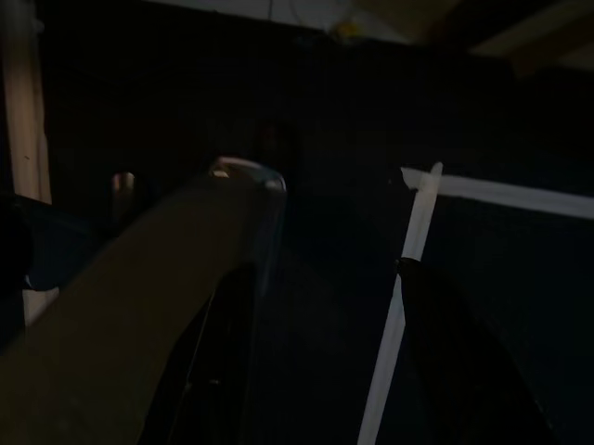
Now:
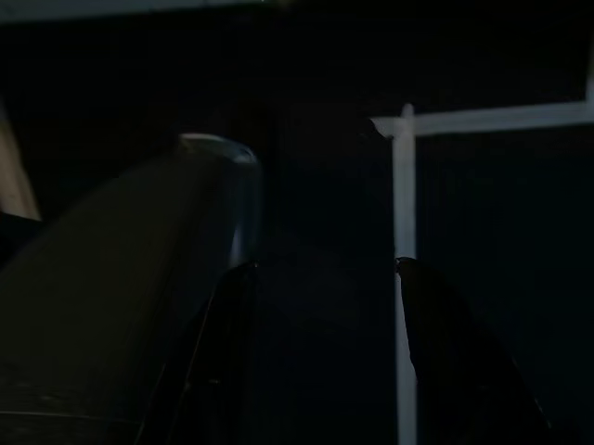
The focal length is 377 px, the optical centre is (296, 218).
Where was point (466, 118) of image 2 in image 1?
[490, 189]
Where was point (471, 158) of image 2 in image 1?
[486, 227]
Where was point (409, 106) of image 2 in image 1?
[440, 165]
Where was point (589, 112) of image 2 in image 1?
out of view
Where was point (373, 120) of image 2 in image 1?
[403, 170]
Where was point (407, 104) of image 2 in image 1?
[439, 163]
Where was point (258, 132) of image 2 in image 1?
[289, 154]
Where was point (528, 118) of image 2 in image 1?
[547, 203]
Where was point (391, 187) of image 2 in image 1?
[403, 237]
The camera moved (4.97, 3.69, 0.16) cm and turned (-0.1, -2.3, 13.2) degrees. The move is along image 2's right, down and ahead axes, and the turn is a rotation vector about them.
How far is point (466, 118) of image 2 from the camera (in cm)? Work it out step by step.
Same point in image 1: (490, 189)
Lens distortion: small
Without the rotation = (490, 189) rotated by (0.1, 2.3, -13.2) degrees = (497, 141)
Disparity in x = 497 - 466 = 31 px
Pixels from centre = 497 - 296 = 201 px
Depth = (focal length × move right - pixels from centre × move ahead) / disparity = (377 × 4.97 - 201 × 0.16) / 31 = (1873.69 - 32.16) / 31 = 1841.53 / 31 = 59.4 cm
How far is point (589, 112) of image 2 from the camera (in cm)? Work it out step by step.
Same point in image 1: out of view, so can't triangulate
Depth ≈ 59.5 cm
